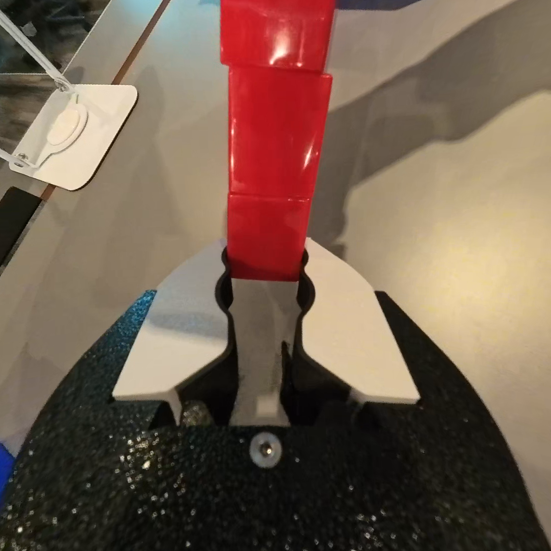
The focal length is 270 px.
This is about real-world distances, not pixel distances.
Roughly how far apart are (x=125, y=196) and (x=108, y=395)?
0.300m

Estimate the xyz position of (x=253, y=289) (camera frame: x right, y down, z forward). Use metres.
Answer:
(-0.019, 0.010, 0.221)

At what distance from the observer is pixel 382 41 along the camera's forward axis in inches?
9.62

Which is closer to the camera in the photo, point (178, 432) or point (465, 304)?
point (178, 432)

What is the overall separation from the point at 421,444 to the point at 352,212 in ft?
0.579

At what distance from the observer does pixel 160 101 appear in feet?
1.083

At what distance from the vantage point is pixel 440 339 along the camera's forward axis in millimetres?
173

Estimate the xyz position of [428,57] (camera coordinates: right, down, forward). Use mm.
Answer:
(128, -183, 225)

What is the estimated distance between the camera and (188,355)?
0.072 metres

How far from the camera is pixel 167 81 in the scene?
0.336 metres

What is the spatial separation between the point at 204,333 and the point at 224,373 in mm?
13

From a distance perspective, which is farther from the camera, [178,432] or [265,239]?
[265,239]

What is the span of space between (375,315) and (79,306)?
303 mm

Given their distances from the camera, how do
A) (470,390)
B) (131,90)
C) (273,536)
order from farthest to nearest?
(131,90), (470,390), (273,536)

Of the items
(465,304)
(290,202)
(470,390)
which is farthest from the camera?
(465,304)

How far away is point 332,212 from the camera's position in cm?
21.6

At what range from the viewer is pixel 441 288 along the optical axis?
179 millimetres

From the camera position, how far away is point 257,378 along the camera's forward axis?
0.658 ft

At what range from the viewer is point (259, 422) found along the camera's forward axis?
0.630 ft

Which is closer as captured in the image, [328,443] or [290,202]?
[328,443]

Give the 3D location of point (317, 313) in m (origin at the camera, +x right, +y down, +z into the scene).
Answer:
(0.013, 0.011, 0.086)

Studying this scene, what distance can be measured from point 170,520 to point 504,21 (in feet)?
1.150

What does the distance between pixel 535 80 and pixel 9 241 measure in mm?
575
